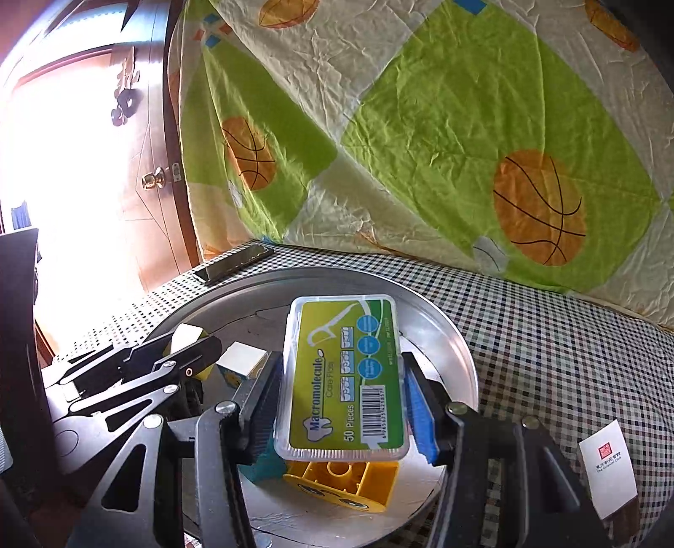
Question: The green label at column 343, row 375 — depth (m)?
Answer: About 0.098 m

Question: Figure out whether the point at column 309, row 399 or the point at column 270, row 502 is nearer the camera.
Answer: The point at column 309, row 399

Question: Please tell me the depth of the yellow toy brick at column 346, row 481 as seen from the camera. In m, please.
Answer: About 0.108 m

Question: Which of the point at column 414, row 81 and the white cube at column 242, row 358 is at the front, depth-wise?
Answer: The white cube at column 242, row 358

